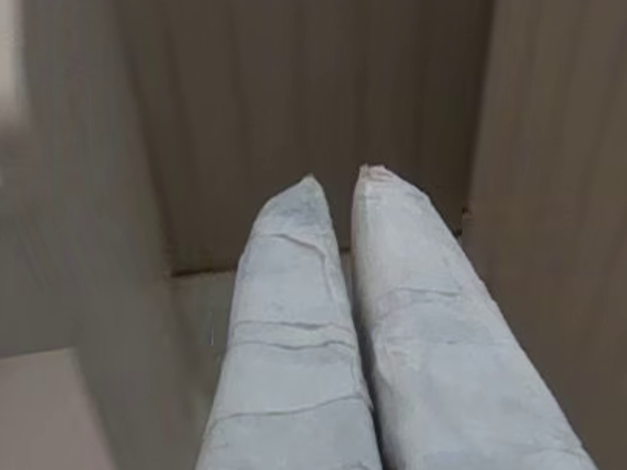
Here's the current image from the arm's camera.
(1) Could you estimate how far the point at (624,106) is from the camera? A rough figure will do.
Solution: 0.76 m
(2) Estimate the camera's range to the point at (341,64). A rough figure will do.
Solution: 1.16 m
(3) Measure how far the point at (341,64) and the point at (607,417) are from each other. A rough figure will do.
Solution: 0.49 m
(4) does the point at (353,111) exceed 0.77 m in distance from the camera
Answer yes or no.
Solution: yes
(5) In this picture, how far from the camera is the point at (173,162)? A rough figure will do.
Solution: 1.19 m
